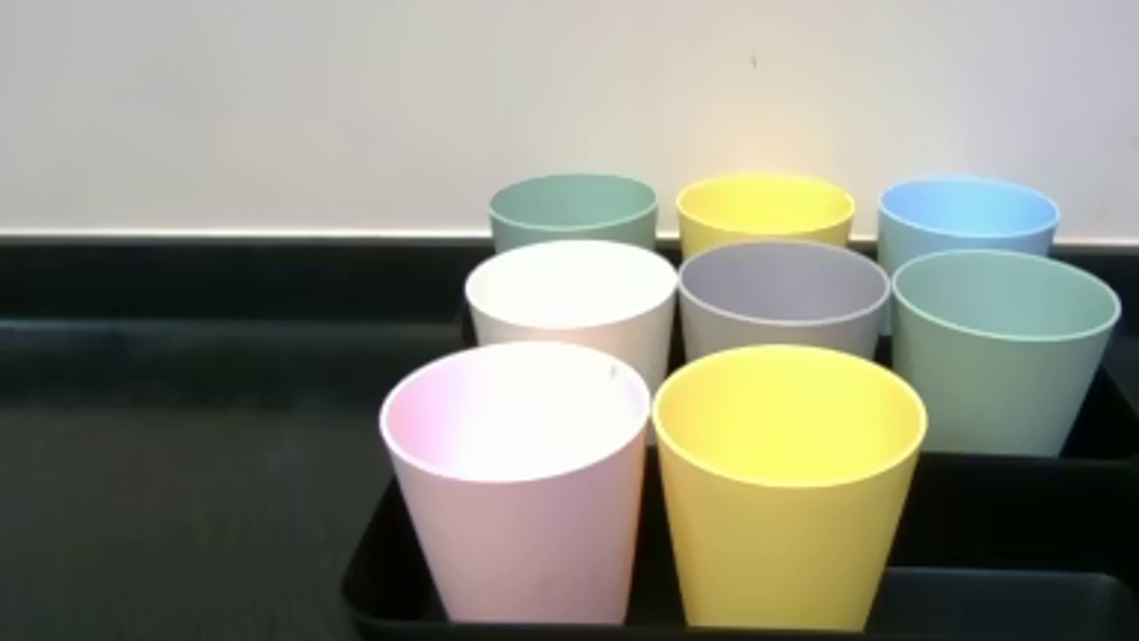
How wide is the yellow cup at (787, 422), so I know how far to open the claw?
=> 6.5 cm
